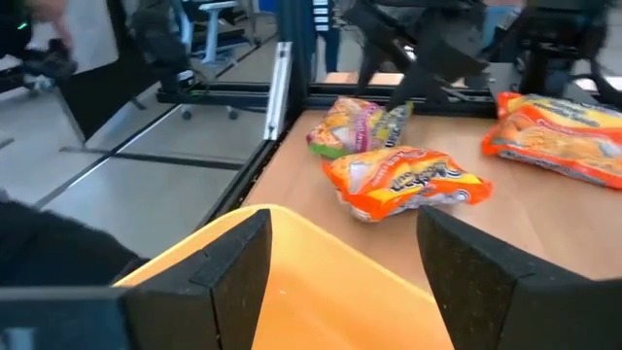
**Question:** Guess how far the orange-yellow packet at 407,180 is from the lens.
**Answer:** It's roughly 11.0 in from the lens.

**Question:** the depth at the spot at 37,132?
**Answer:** 99.5 in.

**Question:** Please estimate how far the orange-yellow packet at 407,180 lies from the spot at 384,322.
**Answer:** My estimate is 5.3 in.

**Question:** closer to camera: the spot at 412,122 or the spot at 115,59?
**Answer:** The spot at 412,122, it seems.

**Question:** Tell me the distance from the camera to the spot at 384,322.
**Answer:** About 7.0 in from the camera.

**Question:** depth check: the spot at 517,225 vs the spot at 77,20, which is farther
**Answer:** I think the spot at 77,20.

